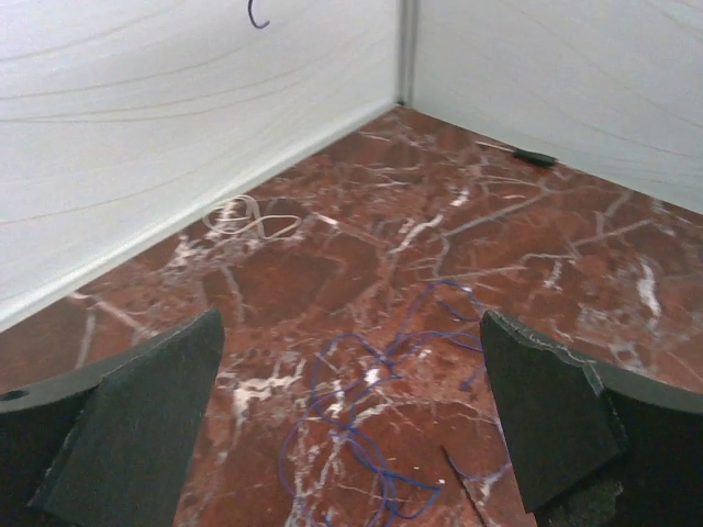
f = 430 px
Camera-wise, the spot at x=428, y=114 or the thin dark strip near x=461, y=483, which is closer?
Looks like the thin dark strip near x=461, y=483.
